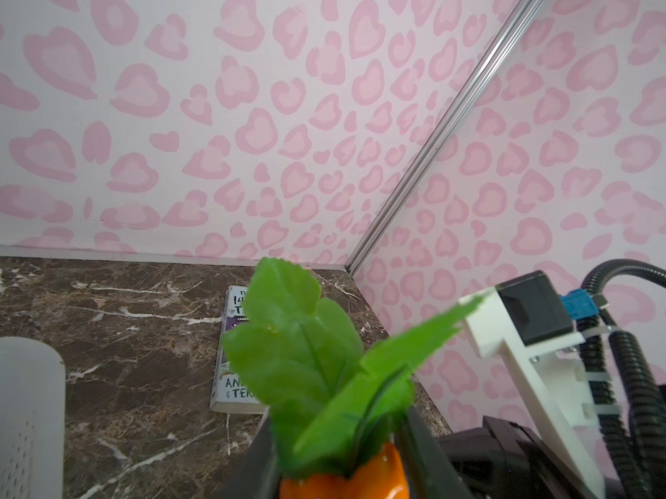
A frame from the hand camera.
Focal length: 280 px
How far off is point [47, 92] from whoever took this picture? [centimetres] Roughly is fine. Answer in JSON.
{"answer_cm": 33}
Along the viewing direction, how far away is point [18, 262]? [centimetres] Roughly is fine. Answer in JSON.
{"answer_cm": 37}
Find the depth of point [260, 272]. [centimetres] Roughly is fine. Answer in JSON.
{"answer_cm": 9}
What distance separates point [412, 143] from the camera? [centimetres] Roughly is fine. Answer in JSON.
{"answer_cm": 66}
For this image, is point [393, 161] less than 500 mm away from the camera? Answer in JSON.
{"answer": false}
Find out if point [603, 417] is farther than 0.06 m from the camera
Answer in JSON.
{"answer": true}
